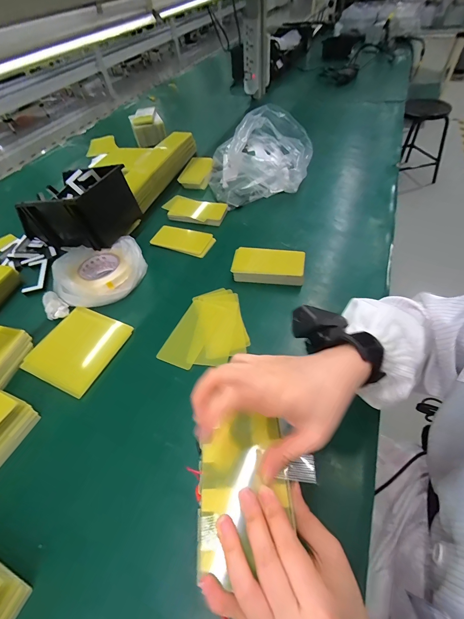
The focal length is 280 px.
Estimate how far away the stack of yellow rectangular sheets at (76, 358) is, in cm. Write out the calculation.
Opposite edges: (102, 314), (47, 383)
Real size ≈ 15.7 cm
Size in pixels = √((102 - 47)² + (383 - 314)²) = 88 px
Depth = focal length × real size / size in pixels = 280 × 15.7 / 88 = 50.0 cm
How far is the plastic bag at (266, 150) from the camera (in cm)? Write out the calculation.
Opposite edges: (213, 155), (312, 155)
Real size ≈ 28.5 cm
Size in pixels = 312 - 213 = 99 px
Depth = focal length × real size / size in pixels = 280 × 28.5 / 99 = 80.6 cm
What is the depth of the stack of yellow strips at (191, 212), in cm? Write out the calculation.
Opposite edges: (162, 206), (224, 217)
Real size ≈ 16.7 cm
Size in pixels = √((224 - 162)² + (217 - 206)²) = 63 px
Depth = focal length × real size / size in pixels = 280 × 16.7 / 63 = 74.2 cm
